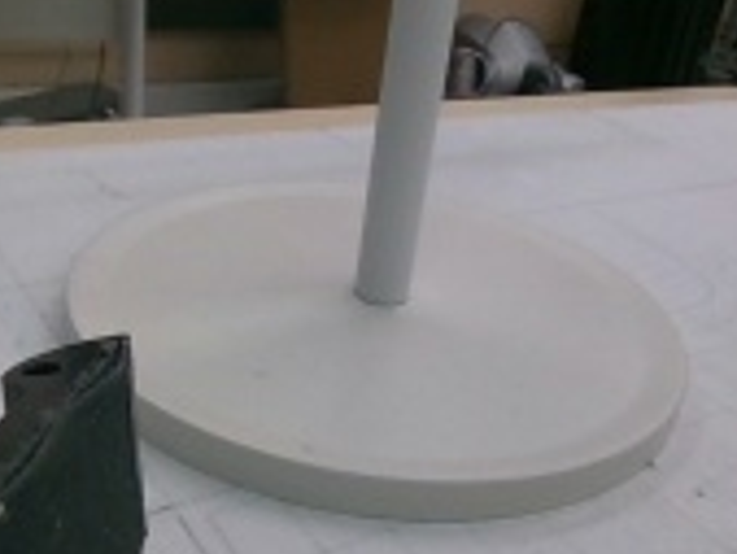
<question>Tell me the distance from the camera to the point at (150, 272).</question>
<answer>Roughly 32.8 cm.</answer>
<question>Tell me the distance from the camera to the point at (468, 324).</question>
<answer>Roughly 32.2 cm.</answer>
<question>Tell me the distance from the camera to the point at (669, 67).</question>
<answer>Roughly 238.4 cm.</answer>
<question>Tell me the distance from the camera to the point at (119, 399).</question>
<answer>Roughly 9.4 cm.</answer>
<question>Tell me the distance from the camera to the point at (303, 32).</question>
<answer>Roughly 238.2 cm.</answer>
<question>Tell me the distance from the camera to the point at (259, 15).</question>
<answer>Roughly 283.7 cm.</answer>
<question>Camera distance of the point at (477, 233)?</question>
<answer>Roughly 39.6 cm.</answer>
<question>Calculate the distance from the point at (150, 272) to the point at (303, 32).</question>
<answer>Roughly 214.0 cm.</answer>
